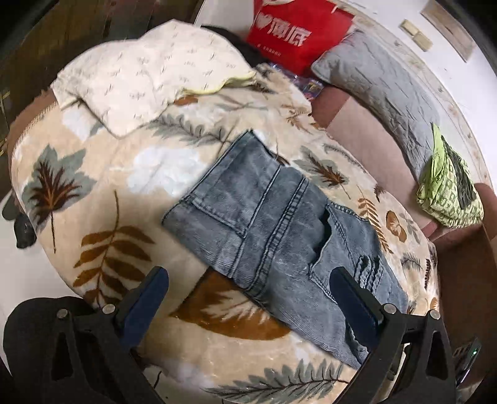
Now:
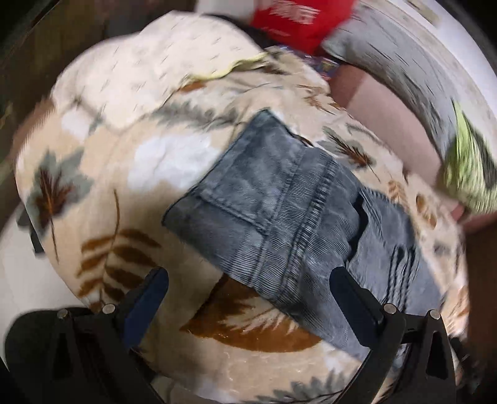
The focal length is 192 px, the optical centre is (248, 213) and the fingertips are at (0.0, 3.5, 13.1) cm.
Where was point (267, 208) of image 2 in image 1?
[245, 217]
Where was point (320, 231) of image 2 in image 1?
[288, 238]
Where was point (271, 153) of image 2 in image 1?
[251, 170]
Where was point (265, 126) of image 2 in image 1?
[248, 146]
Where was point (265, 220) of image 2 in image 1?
[243, 226]
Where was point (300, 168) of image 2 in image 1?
[275, 185]
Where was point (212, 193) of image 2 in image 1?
[202, 201]
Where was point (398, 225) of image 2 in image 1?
[364, 237]
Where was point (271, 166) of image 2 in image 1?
[250, 181]
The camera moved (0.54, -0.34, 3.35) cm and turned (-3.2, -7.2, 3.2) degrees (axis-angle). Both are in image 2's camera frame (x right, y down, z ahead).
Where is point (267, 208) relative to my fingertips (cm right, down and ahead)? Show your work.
In image 1: (245, 217)
Lens distortion: small
Corrected for the turn = (245, 217) rotated by (3.2, 7.2, -3.2) degrees = (269, 206)
Shift in x = 269 - 267 = 2 px, too small to triangulate
Estimated depth ≈ 15.7 cm
Right of the camera = (x - centre x) * depth / focal length = (267 - 248) * 15.7 / 192 = 1.6 cm
Down from the camera = (y - centre y) * depth / focal length = (208 - 213) * 15.7 / 192 = -0.4 cm
Offset = (right, down, depth) - fingertips = (1.6, -0.4, 15.7) - (0.0, 3.5, 13.1) = (1.6, -3.9, 2.6) cm
Between the fingers? no
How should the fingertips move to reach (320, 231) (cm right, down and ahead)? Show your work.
In image 1: (288, 238)
Lens distortion: small
Corrected for the turn = (288, 238) rotated by (3.2, 7.2, -3.2) degrees = (315, 225)
Shift in y = 225 - 231 = -6 px, too small to triangulate
Estimated depth ≈ 15.4 cm
Right of the camera ≈ 6.1 cm
Down from the camera ≈ 1.5 cm
Offset = (right, down, depth) - fingertips = (6.1, 1.5, 15.4) - (0.0, 3.5, 13.1) = (6.1, -2.0, 2.3) cm
Between the fingers? no
